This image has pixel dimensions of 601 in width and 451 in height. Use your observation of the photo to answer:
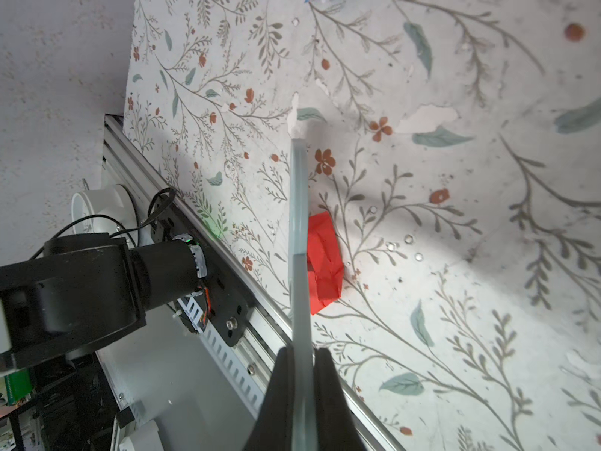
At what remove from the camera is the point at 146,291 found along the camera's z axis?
242 millimetres

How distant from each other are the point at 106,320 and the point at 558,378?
0.946 feet

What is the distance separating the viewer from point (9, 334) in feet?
0.56

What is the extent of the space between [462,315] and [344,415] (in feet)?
0.40

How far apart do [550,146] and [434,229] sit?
0.208ft

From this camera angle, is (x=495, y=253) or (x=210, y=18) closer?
(x=495, y=253)

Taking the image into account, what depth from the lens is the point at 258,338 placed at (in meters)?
0.27

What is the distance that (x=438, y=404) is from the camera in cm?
16.5

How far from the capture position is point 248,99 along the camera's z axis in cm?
23.0

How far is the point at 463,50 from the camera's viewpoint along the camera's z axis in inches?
5.18

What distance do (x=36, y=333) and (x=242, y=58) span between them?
252mm

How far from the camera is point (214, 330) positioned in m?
0.31

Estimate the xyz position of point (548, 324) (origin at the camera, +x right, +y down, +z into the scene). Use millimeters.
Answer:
(126, 47, 126)

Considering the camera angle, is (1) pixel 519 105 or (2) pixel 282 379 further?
(1) pixel 519 105

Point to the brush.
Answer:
(296, 234)

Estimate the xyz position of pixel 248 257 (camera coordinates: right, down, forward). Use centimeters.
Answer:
(-5.2, 3.0, 25.8)

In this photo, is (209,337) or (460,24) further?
(209,337)

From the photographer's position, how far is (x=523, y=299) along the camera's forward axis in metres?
0.13
